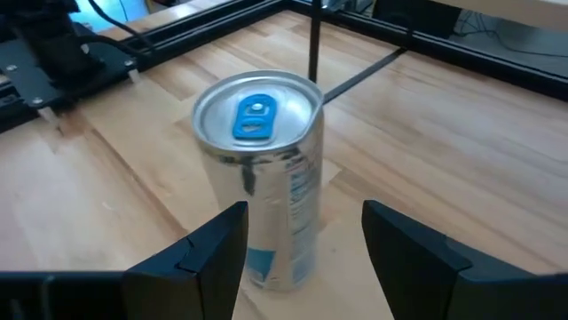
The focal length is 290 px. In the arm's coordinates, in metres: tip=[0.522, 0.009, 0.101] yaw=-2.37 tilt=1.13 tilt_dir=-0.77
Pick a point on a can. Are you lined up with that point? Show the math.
Can: pixel (257, 121)
Where the gripper would land, going straight down: (309, 307)
Offset right in the image ≈ -0.018 m
Offset up in the image ≈ 0.022 m
Image right, in the arm's axes = (cos(yaw), sin(yaw)) = (cos(-2.37), sin(-2.37)) = (-0.717, -0.697)
Image up, in the arm's axes = (-sin(yaw), cos(yaw)) = (0.697, -0.717)
Move = offset right × image right + offset up × image up = -0.018 × (-0.717, -0.697) + 0.022 × (0.697, -0.717) = (0.028, -0.003) m
New position = tip + move = (0.522, 0.009) + (0.028, -0.003) = (0.550, 0.006) m
Distance to move = √(0.028² + (-0.003)²) = 0.028 m
Lined up (within 0.02 m)? 0.028 ≥ 0.02, so no
